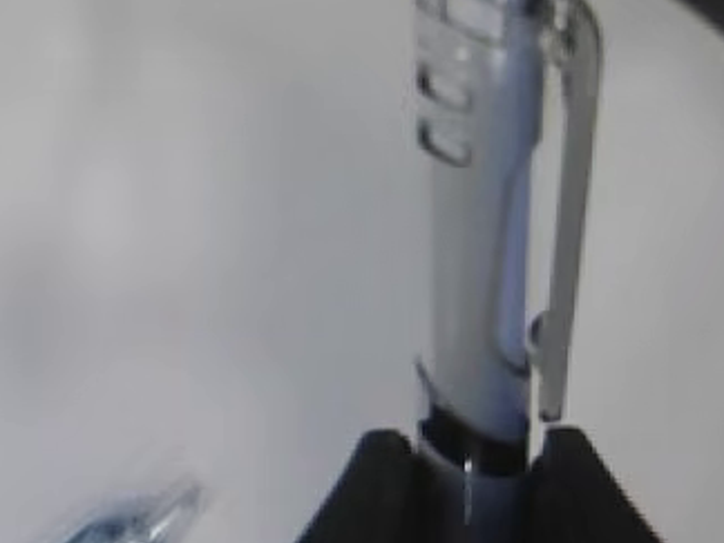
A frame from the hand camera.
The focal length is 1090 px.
1. Taking depth into account, what's the distance between point column 322, row 524 and the grey pen near column 483, row 188, in centimeters?
3.3
2. I want to know how far point column 499, row 112 is from the camera. Measure in centimeters.
9.2
3. Which one is more in the foreground, the grey pen near column 483, row 188 or point column 88, row 282?
grey pen near column 483, row 188
